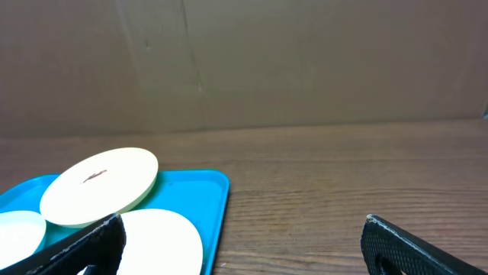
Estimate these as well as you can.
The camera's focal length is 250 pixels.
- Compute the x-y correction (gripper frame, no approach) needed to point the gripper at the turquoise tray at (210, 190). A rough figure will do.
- Left by 54 millimetres and down by 180 millimetres.
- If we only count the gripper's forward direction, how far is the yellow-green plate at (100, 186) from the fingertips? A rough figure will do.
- Approximately 293 millimetres.
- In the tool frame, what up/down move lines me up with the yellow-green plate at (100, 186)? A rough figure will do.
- Down by 194 millimetres.
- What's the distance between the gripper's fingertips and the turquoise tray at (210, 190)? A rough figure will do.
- Approximately 323 millimetres.
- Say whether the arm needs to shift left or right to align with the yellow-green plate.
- Left.
